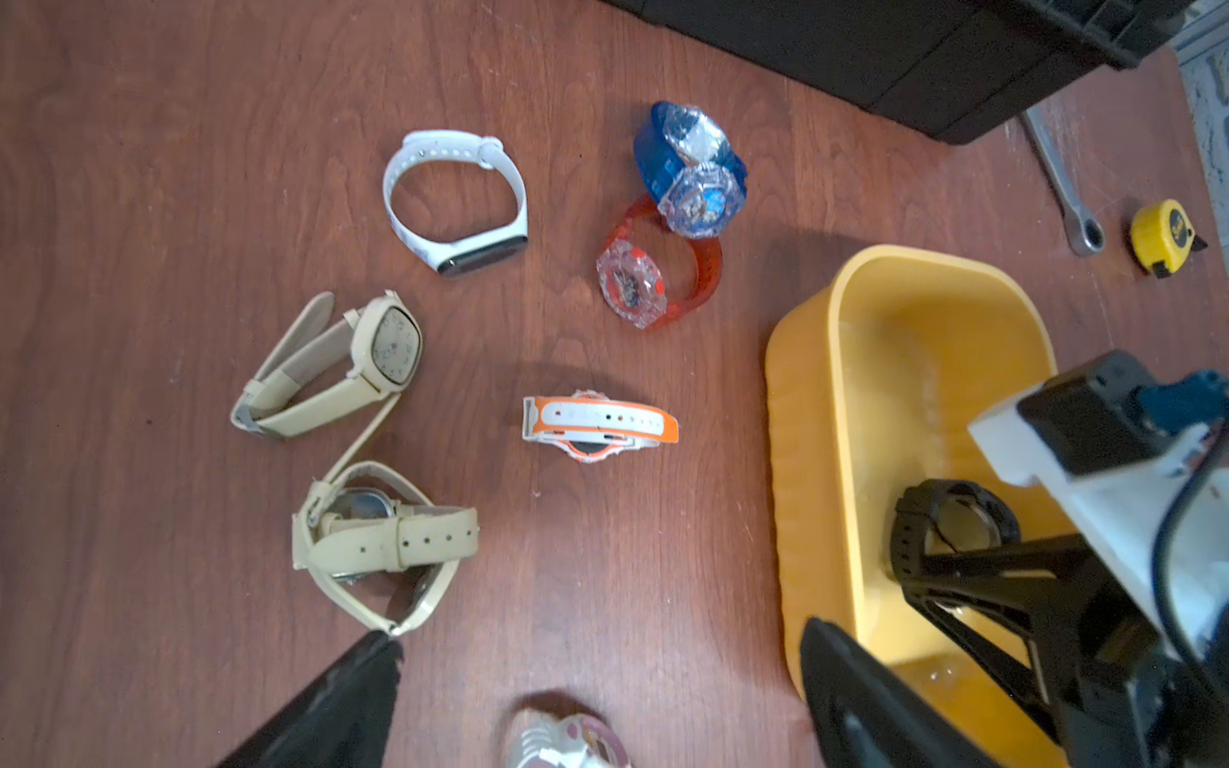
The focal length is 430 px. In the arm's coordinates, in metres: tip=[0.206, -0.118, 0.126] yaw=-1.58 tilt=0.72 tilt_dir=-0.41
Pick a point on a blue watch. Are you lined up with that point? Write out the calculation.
Blue watch: pixel (693, 171)
Spot straight below the gripper: (530, 549)
Gap right in the image ≈ 0.066 m
Gap up in the image ≈ 0.166 m
Image right, in the arm's axes = (cos(yaw), sin(yaw)) = (cos(-1.58), sin(-1.58)) = (-0.009, -1.000)
Image up, in the arm's axes = (-sin(yaw), cos(yaw)) = (1.000, -0.009)
Move = gap right * image right + gap up * image up = 0.066 * (-0.009, -1.000) + 0.166 * (1.000, -0.009) = (0.165, -0.067) m
Goal = tip + move = (0.206, -0.118) + (0.165, -0.067) = (0.371, -0.185) m
Length of the move = sqrt(0.165^2 + (-0.067)^2) = 0.178 m
Lined up (within 0.02 m)? 0.178 >= 0.02, so no
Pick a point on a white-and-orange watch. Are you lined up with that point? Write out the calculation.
White-and-orange watch: pixel (591, 425)
Spot straight below the gripper: (530, 549)
Gap right in the image ≈ 0.019 m
Gap up in the image ≈ 0.052 m
Image right, in the arm's axes = (cos(yaw), sin(yaw)) = (cos(-1.58), sin(-1.58)) = (-0.009, -1.000)
Image up, in the arm's axes = (-sin(yaw), cos(yaw)) = (1.000, -0.009)
Move = gap right * image right + gap up * image up = 0.019 * (-0.009, -1.000) + 0.052 * (1.000, -0.009) = (0.052, -0.019) m
Goal = tip + move = (0.206, -0.118) + (0.052, -0.019) = (0.258, -0.137) m
Length of the move = sqrt(0.052^2 + (-0.019)^2) = 0.055 m
Lined up (within 0.02 m)? 0.055 >= 0.02, so no
